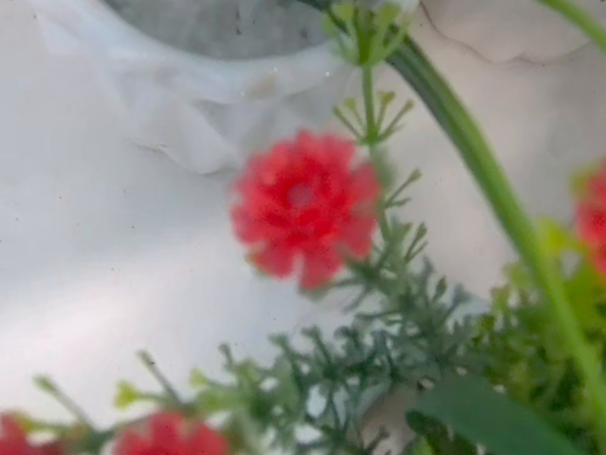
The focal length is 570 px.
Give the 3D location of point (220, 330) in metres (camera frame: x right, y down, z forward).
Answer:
(-0.024, 0.029, 0.171)

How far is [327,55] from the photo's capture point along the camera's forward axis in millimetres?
104

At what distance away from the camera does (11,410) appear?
0.523 feet

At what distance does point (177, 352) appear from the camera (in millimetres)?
168

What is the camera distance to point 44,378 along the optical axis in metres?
0.161

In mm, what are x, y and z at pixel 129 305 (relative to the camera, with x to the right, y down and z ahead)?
(-50, 22, 167)

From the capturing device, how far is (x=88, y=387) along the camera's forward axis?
0.163 meters

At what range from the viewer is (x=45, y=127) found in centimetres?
16.6

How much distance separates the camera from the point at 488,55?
19.0cm

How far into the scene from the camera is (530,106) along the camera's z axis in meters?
0.193

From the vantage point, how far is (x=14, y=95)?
0.541 feet

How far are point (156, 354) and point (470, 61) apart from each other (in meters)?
0.131

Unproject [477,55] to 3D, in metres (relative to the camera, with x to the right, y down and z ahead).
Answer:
(0.057, -0.051, 0.190)
